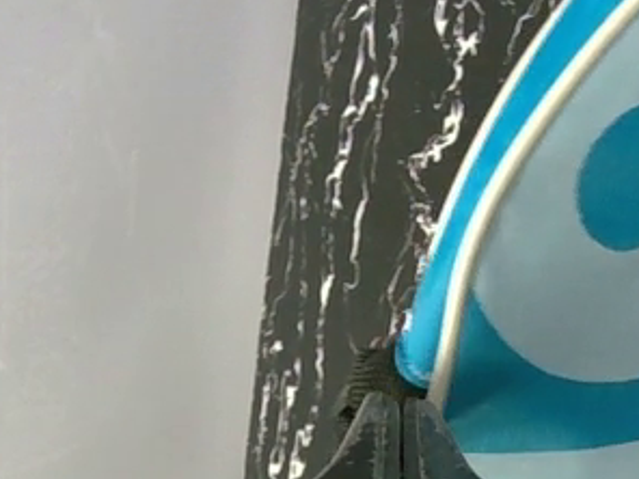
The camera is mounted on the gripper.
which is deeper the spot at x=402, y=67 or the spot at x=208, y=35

the spot at x=208, y=35

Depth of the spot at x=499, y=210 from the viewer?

approximately 131 millimetres

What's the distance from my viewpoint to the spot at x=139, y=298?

approximately 771 millimetres

